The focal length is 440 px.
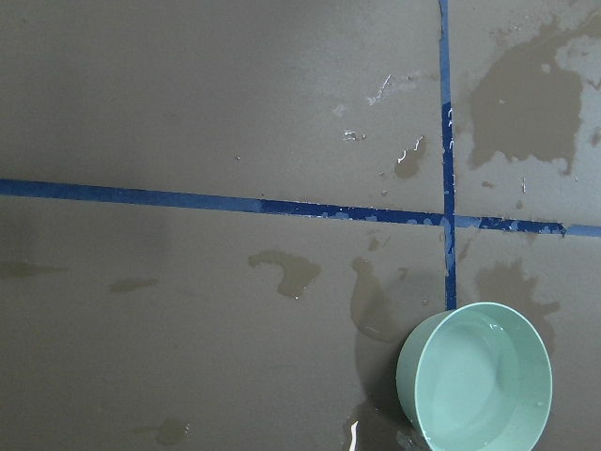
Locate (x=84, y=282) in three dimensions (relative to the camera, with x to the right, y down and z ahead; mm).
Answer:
(-135, 34, 272)

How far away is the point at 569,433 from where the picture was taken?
0.380 m

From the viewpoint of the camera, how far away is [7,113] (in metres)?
0.267

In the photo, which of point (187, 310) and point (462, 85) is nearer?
point (187, 310)

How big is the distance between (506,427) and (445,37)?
324mm

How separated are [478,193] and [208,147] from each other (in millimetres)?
230

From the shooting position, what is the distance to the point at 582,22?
17.26 inches

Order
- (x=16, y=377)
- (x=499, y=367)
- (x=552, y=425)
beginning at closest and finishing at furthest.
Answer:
(x=16, y=377)
(x=499, y=367)
(x=552, y=425)

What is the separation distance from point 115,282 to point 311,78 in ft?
0.669

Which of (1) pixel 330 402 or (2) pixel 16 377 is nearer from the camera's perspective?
(2) pixel 16 377

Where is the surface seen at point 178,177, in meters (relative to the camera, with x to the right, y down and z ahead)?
(-0.083, -0.035, 0.297)

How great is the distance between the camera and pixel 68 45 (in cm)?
28.2

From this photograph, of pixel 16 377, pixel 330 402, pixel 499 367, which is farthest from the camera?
pixel 499 367

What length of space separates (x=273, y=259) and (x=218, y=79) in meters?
0.135

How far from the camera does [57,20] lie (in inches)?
11.09

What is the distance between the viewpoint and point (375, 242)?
0.340m

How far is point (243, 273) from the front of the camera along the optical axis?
30.5cm

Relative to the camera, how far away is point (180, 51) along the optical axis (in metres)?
0.305

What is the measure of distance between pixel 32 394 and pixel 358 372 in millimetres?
213

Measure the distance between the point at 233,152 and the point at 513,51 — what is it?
284mm

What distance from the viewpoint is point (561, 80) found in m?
0.420

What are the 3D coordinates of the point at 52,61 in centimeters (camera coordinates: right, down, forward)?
(-15.9, -10.7, 27.8)

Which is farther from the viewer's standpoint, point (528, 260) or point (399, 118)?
point (528, 260)
